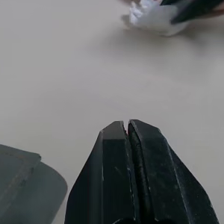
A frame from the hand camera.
Q1. For point 137,100 and point 166,172, which is farther from the camera?
A1. point 137,100

Q2. What's the camera's distance to point 140,102 in mm? Roughly is fine. Just the number.
A2. 245

Q3. Depth estimate for point 208,212, please. (Unit: mm) Roughly is fine. Just the number.
A3. 63

Q4. What's the z-distance of point 147,62 from the camera in mm? Roughly is fine. Just the number.
A4. 291

Q5. Quick one: depth of point 78,186 in mm? Roughly is fine. Just the number.
A5. 70

Q6. Depth estimate for point 195,197, please. (Unit: mm) Roughly is fine. Just the number.
A6. 65

Q7. Distance from point 208,212 to point 195,197 in mm? Roughly is fine. Just the number.
A7. 4

